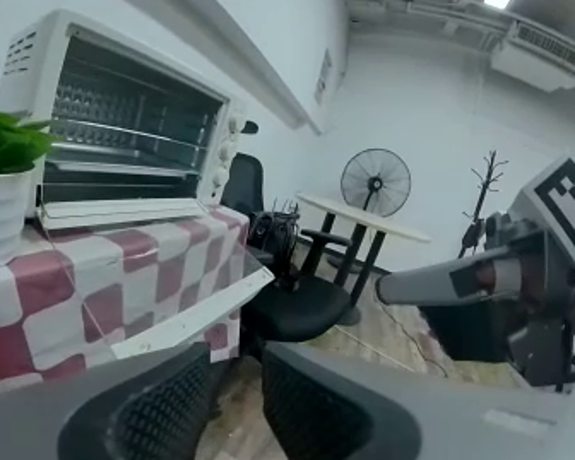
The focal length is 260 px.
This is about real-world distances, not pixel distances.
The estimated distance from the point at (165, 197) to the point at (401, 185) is 2.76 m.
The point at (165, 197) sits 0.45 m from the camera.
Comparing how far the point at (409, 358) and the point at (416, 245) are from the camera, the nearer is the point at (409, 358).
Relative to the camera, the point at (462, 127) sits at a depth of 2.60 m.
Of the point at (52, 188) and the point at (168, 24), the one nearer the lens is the point at (52, 188).
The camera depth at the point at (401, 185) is 2.75 m.
